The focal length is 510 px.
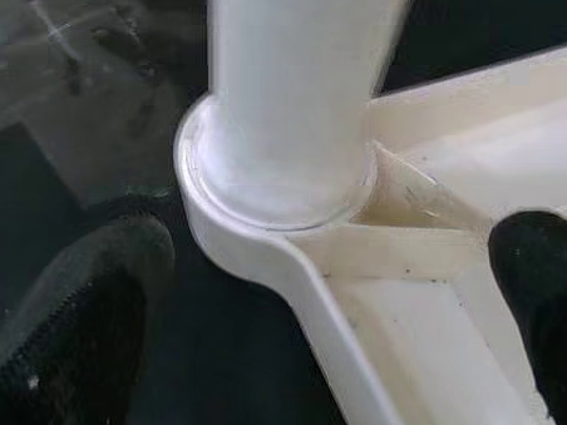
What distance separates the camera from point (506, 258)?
0.094 meters

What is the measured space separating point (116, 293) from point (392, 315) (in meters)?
0.139

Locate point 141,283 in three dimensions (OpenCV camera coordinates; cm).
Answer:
(-2.4, 1.2, 8.7)

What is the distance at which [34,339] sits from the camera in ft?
0.203

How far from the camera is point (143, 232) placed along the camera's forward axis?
0.305 ft

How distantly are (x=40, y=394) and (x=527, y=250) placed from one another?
76mm

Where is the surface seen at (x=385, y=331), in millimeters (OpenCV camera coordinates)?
(38, 45, 193)

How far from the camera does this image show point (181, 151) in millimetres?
184

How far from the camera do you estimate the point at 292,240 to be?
0.172 meters

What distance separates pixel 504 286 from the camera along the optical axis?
95mm

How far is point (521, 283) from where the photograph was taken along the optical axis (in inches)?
3.48

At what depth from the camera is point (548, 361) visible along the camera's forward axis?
81mm

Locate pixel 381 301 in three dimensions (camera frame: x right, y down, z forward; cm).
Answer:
(3.8, 3.4, 19.9)

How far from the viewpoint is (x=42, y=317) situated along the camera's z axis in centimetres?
6.5
